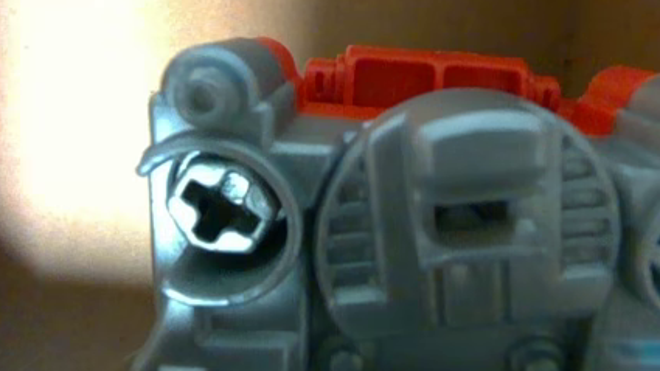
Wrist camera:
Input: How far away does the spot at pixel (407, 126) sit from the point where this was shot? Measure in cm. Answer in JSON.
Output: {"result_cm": 5.8}
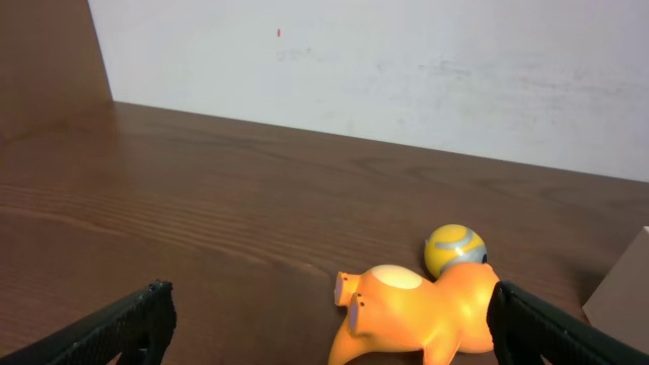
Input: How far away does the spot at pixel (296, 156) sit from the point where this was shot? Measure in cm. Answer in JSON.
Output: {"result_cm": 53.1}
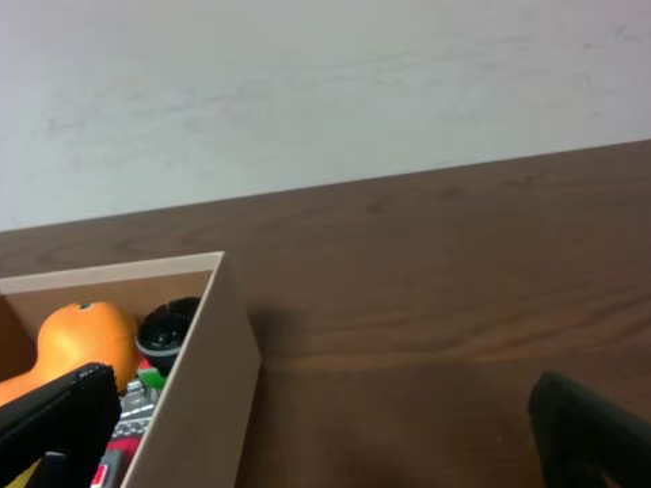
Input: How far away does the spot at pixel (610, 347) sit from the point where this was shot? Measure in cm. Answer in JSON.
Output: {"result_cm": 29.6}
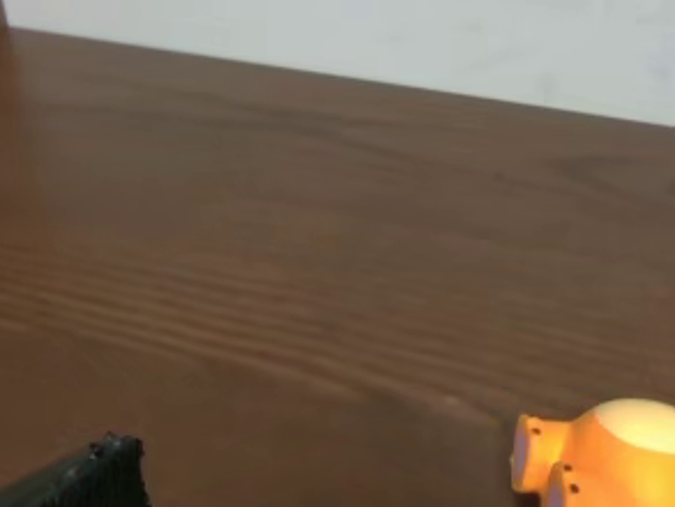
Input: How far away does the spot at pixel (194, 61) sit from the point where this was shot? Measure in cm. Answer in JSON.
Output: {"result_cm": 66.7}
